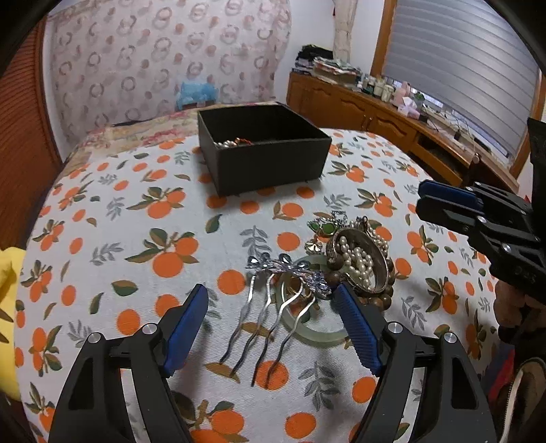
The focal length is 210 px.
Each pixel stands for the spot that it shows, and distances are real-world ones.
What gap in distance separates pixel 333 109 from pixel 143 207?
176.4 centimetres

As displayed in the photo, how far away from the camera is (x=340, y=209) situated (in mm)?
222

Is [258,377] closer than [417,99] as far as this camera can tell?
Yes

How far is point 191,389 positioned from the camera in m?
0.098

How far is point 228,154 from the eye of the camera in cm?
17.3

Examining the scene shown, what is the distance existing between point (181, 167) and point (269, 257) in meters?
0.173

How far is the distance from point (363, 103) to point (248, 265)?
5.236 feet

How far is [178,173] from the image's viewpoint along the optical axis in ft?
0.754

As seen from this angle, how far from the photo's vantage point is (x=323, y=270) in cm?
16.8

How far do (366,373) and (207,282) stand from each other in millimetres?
137

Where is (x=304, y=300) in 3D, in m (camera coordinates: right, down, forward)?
(0.023, 0.051, 0.149)

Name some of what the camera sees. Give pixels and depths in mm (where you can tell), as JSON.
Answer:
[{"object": "pale green bangle", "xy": [307, 332]}, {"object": "orange-print cloth", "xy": [102, 204], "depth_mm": 184}, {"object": "black box", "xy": [263, 160], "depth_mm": 195}, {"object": "jewelled hair comb", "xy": [283, 265], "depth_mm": 150}]

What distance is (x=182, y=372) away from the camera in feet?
0.340

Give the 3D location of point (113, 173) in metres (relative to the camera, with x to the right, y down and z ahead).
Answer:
(-0.220, -0.080, 0.221)

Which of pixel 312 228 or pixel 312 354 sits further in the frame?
pixel 312 228

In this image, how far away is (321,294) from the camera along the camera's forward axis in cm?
14.9

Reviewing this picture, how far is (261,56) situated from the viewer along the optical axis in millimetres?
1494

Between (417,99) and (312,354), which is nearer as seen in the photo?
(312,354)
